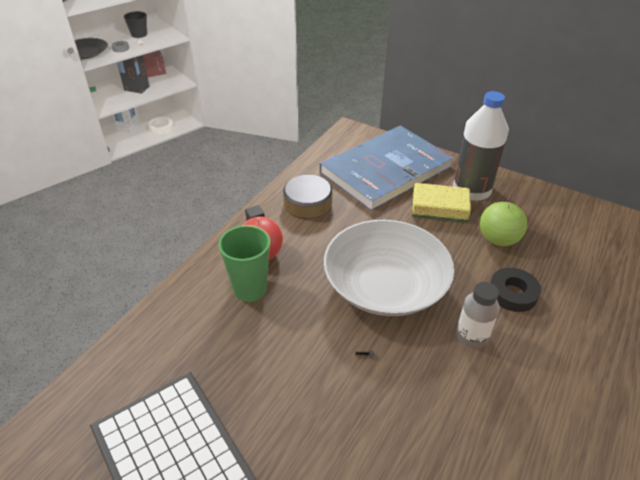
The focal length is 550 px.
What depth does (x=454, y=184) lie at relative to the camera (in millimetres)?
999

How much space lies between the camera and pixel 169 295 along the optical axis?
2.678 feet

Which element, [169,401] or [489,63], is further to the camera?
[489,63]

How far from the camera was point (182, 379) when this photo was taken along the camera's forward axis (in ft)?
2.287

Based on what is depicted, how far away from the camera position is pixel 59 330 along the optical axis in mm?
1670

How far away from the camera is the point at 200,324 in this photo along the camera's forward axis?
77.8 cm

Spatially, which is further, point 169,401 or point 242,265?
point 242,265

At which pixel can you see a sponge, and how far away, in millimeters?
(441, 203), 930 millimeters

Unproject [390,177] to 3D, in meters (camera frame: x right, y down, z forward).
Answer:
(0.126, -0.112, 0.994)

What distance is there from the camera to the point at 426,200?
935mm

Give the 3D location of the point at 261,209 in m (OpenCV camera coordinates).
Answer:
(-0.097, -0.051, 0.921)

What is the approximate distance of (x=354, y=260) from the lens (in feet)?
2.812

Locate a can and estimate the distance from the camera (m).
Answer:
(307, 196), 0.931 m

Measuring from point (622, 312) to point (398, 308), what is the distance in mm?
324

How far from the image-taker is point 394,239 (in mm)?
874

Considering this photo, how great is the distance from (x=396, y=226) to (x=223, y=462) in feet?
1.423

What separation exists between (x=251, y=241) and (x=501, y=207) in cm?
39.2

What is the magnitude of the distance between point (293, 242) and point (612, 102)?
27.86 inches

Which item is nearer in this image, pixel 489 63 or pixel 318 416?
pixel 318 416
